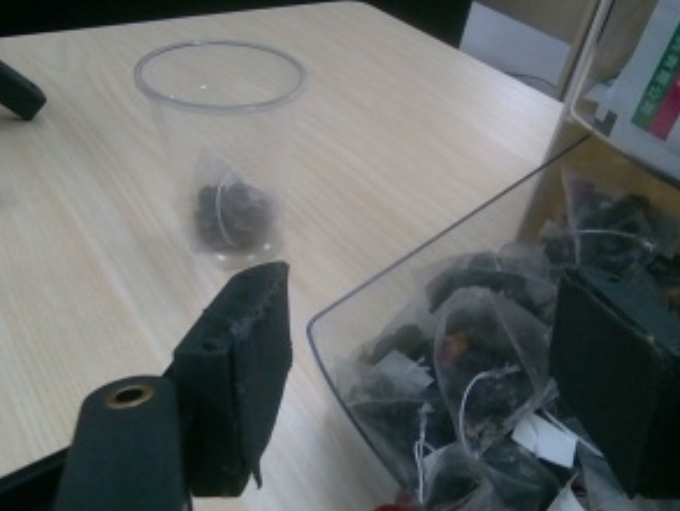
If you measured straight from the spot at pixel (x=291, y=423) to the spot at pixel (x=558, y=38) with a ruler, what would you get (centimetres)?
170.8 cm.
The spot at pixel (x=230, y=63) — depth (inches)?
9.6 in.
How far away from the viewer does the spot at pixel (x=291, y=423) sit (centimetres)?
20.2 cm.
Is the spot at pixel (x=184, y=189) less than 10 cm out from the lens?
Nope.
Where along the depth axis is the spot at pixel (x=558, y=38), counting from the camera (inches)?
61.3 in.
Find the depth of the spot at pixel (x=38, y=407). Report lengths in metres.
0.202 m.
